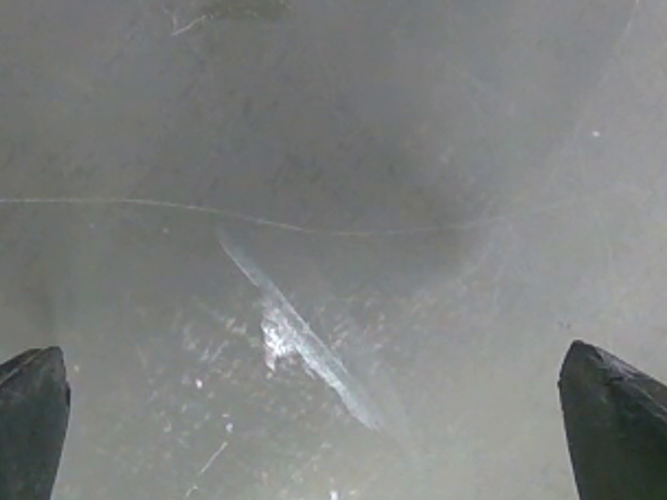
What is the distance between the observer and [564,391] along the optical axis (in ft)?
0.490

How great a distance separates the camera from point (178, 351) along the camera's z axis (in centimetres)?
16.3

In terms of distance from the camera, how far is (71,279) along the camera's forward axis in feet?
0.500

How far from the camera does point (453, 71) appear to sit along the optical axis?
158mm

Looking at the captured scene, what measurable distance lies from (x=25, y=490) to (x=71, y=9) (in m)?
0.076

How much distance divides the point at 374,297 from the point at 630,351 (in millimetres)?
64

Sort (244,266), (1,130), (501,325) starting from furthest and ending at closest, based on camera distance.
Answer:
(501,325) → (244,266) → (1,130)

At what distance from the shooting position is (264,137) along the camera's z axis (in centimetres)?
15.3

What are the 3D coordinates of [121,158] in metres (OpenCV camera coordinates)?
(-0.037, -0.016, 0.147)

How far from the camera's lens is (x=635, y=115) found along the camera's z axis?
0.563 feet

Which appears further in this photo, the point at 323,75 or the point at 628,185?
the point at 628,185

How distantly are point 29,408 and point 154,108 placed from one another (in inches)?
2.11

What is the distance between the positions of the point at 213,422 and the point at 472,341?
0.056 metres

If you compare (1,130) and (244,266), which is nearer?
(1,130)

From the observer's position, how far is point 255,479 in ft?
0.585

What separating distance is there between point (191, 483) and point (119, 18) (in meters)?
0.093

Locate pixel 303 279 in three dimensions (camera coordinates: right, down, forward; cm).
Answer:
(-0.6, 0.6, 16.5)

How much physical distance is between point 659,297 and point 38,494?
0.134 m

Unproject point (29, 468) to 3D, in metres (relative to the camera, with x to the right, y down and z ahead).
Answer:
(-0.047, 0.034, 0.129)

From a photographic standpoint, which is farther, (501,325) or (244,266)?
(501,325)

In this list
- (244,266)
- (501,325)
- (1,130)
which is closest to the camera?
(1,130)

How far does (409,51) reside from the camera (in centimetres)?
15.4

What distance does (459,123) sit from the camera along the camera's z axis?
16.2cm
